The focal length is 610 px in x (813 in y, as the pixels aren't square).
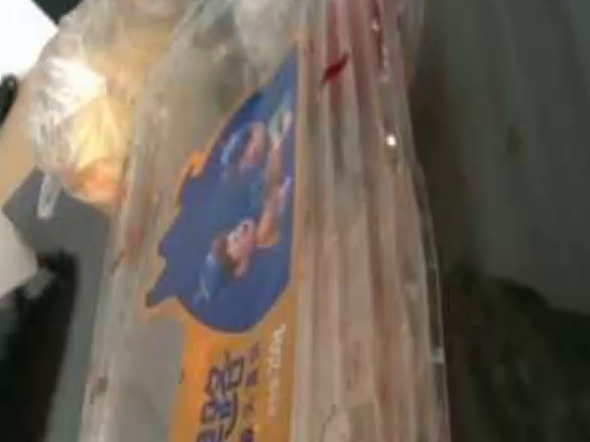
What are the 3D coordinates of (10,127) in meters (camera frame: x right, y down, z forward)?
(-0.348, -0.087, 0.719)

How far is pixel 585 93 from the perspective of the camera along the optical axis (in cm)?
14.9

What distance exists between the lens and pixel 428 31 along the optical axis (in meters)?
0.197

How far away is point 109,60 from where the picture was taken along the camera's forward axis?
25.9 centimetres

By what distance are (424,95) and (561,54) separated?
39 mm

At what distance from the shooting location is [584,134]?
0.144m

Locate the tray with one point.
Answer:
(263, 346)

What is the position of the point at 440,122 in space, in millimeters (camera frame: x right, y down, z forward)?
(39, -20, 177)

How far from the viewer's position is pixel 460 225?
156mm

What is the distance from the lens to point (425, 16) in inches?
7.91

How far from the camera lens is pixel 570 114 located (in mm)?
149

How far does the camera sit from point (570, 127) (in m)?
0.147

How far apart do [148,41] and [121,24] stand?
1.3 centimetres
